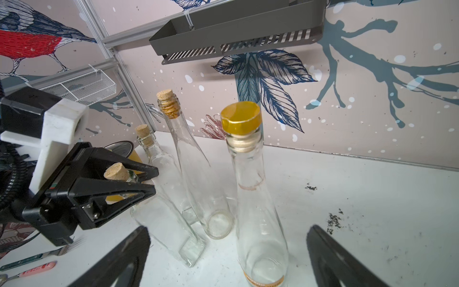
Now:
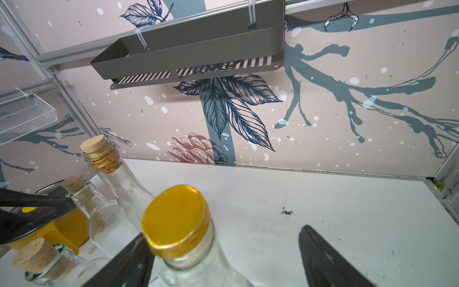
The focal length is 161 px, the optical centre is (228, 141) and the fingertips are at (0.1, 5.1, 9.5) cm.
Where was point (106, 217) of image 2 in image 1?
[158, 165]
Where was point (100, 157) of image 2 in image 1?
[168, 104]
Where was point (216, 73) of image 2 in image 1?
[256, 48]
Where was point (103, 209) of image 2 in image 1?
[157, 158]
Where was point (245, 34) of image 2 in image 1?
[286, 9]
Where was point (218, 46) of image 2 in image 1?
[260, 21]
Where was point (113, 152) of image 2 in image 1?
[177, 102]
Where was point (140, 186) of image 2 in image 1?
[191, 137]
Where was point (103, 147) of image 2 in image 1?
[171, 97]
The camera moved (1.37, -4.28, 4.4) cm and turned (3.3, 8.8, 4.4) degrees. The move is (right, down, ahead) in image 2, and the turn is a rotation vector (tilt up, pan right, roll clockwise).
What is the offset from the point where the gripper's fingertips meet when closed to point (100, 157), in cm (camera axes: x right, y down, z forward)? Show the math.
In image 1: (168, 104)
Lens distortion: small, but non-square pixels can throw off triangulation
Depth ≈ 16.3 cm
Right of the camera = (x − centre x) × depth / focal length = (100 − 228) × 16.3 / 161 = -13.0 cm
Down from the camera = (y − centre y) × depth / focal length = (157 − 141) × 16.3 / 161 = 1.6 cm
Offset = (right, down, depth) − fingertips = (-13.0, 1.6, 16.3) − (0.1, 5.1, 9.5) = (-13.1, -3.5, 6.8) cm
Between the fingers? no
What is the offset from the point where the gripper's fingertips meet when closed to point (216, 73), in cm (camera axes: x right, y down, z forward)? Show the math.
In image 1: (256, 48)
Lens distortion: small, but non-square pixels can throw off triangulation
Depth ≈ 30.2 cm
Right of the camera ≈ -2.1 cm
Down from the camera ≈ -11.9 cm
Offset = (right, down, depth) − fingertips = (-2.1, -11.9, 30.2) − (0.1, 5.1, 9.5) = (-2.2, -17.0, 20.7) cm
Between the fingers? no
